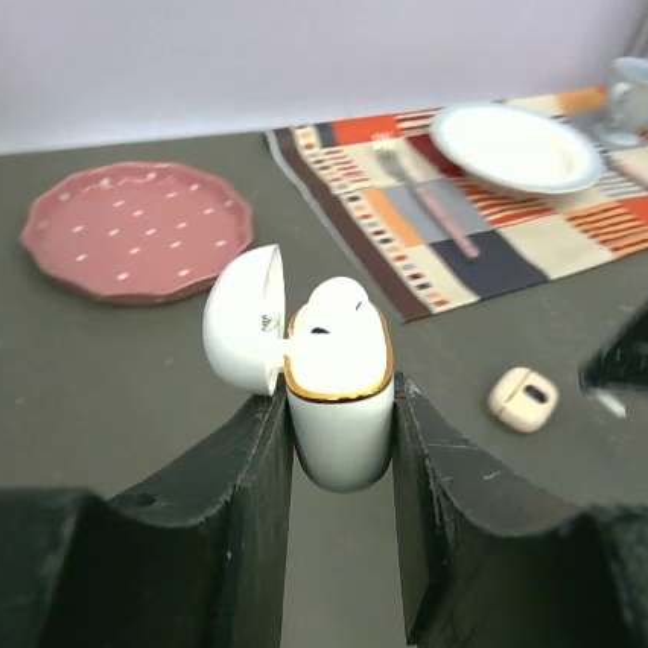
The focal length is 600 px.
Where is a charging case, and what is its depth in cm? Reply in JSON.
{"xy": [333, 358], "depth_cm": 11.9}
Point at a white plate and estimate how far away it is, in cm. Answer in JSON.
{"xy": [511, 148], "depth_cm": 74.3}
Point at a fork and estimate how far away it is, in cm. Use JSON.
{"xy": [384, 143], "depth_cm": 72.9}
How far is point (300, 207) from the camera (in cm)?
62.0
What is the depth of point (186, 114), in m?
0.70
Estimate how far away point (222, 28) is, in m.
0.65
